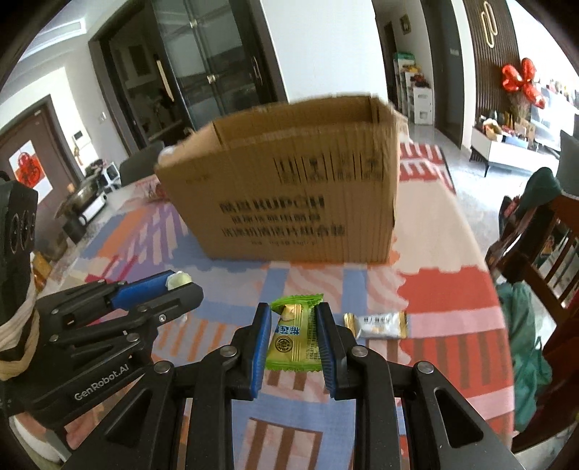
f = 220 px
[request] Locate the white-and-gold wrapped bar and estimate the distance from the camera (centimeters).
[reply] (376, 324), 17.5 centimetres
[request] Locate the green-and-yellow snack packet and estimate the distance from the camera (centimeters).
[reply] (295, 342), 10.0 centimetres
